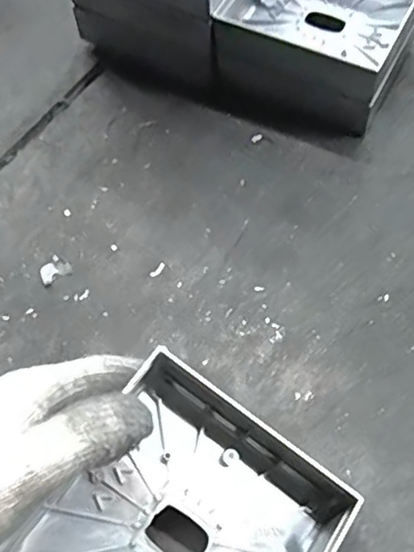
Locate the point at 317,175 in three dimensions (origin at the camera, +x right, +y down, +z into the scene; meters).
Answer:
(0.086, -0.078, 0.456)

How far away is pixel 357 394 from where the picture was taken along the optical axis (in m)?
0.359

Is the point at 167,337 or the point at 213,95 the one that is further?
the point at 213,95

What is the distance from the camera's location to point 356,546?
0.311m

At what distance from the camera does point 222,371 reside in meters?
0.375

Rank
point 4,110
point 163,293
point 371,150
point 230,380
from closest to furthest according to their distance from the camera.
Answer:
point 230,380 < point 163,293 < point 371,150 < point 4,110

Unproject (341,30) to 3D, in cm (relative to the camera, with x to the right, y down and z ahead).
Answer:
(10.7, -19.5, 47.3)

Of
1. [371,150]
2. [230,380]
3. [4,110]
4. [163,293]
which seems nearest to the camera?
[230,380]

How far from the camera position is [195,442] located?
0.324 m

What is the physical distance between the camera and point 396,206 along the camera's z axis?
1.423 feet

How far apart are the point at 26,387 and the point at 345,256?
9.14 inches

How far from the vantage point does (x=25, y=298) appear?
0.420 m

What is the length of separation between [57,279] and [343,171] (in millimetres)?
229

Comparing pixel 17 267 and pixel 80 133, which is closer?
pixel 17 267

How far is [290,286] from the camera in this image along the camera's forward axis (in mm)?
405

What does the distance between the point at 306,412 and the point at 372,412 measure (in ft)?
0.133

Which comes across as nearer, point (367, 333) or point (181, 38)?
point (367, 333)

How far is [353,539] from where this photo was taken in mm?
313

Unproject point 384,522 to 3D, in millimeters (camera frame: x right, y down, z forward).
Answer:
(99, 137, 316)

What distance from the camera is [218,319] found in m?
0.396

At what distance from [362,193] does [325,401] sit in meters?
0.169

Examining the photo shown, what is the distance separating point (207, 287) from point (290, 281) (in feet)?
0.191

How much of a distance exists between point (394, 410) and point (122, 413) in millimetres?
173
